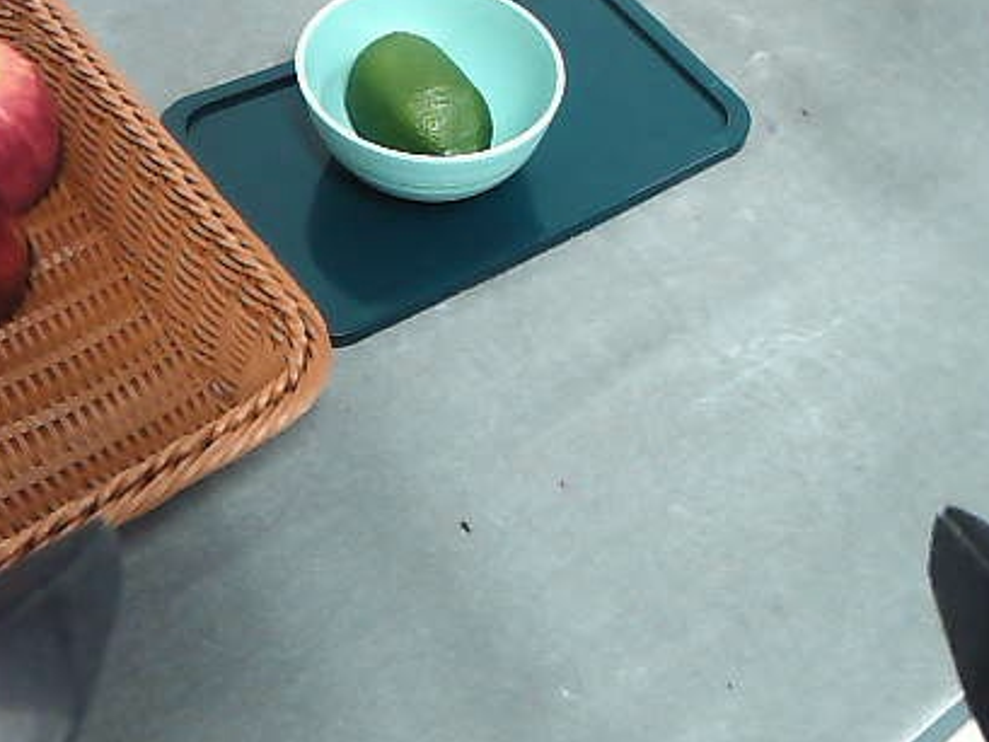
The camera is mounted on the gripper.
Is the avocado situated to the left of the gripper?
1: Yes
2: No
1
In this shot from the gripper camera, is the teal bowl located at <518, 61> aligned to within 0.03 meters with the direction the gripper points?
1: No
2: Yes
2
